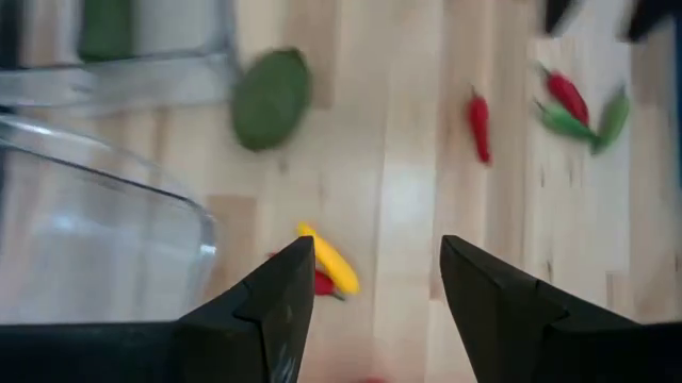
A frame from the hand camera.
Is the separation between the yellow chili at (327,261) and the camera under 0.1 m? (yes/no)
no
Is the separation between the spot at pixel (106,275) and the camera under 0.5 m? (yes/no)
yes
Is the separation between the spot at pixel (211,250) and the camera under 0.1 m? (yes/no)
no
